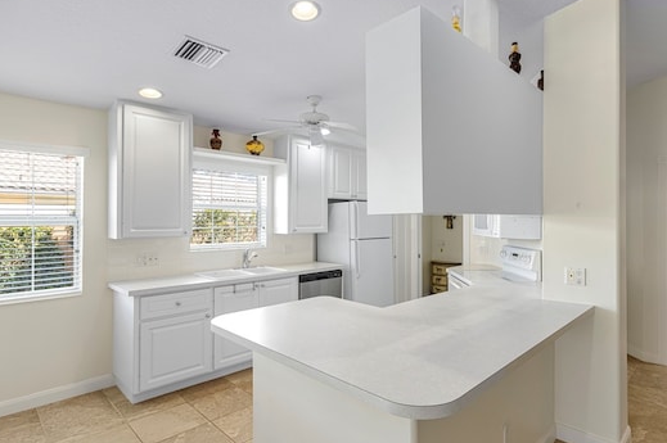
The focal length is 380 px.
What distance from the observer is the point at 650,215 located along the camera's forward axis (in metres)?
3.49

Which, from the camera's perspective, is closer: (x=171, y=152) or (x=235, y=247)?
(x=171, y=152)

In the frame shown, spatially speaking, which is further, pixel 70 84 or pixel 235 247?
pixel 235 247

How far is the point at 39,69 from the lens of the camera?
2.75m

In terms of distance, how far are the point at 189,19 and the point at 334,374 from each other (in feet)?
6.42

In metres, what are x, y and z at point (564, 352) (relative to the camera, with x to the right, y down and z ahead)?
(1.41, 0.80, 2.26)

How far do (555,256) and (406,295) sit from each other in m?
3.52

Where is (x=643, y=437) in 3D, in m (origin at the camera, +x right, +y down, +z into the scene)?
(1.94, 1.35, 2.30)

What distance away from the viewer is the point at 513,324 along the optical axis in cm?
185

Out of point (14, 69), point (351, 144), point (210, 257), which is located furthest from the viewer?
point (351, 144)

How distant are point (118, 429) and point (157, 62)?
2567 millimetres

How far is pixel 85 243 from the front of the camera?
11.6ft

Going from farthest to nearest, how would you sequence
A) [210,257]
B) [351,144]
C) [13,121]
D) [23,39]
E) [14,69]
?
1. [351,144]
2. [210,257]
3. [13,121]
4. [14,69]
5. [23,39]

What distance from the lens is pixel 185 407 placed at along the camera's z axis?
3.14 m

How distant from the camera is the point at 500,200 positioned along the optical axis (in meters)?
1.93

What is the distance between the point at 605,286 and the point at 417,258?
12.1ft

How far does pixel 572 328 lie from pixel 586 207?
691 millimetres

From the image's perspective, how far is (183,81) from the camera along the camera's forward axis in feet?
9.77

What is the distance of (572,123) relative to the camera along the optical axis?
2.17 meters

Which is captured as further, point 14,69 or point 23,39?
point 14,69

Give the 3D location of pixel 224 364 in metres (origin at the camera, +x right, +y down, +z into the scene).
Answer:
(-1.00, 1.33, 3.69)

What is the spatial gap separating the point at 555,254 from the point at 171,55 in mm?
2735

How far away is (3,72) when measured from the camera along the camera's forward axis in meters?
2.79
